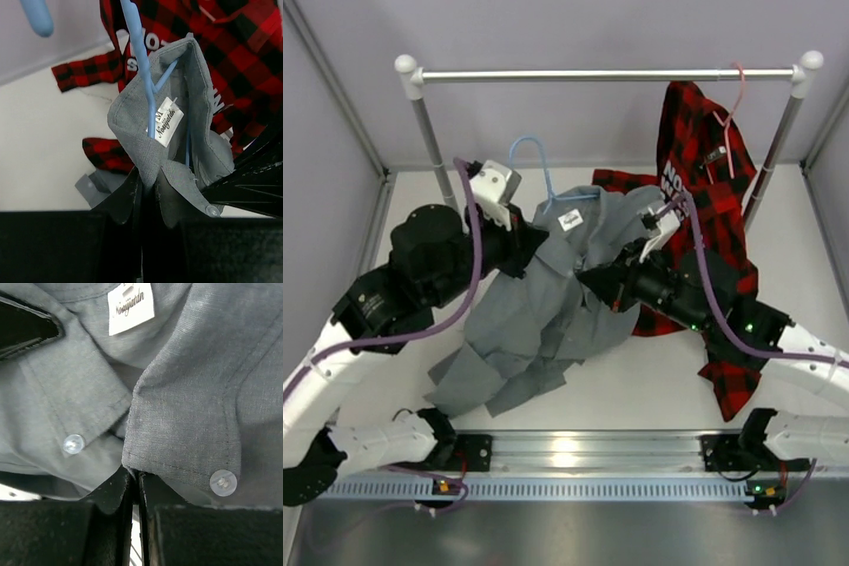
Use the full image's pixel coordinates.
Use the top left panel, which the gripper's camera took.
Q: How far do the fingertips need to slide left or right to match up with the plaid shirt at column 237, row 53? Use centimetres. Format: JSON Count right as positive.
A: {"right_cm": 15.3}
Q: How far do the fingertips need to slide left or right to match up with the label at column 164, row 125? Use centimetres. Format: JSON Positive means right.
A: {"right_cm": 1.3}
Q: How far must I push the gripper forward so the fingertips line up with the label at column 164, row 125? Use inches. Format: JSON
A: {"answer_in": 1.6}
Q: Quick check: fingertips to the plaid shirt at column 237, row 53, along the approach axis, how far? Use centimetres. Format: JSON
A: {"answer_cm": 28.7}
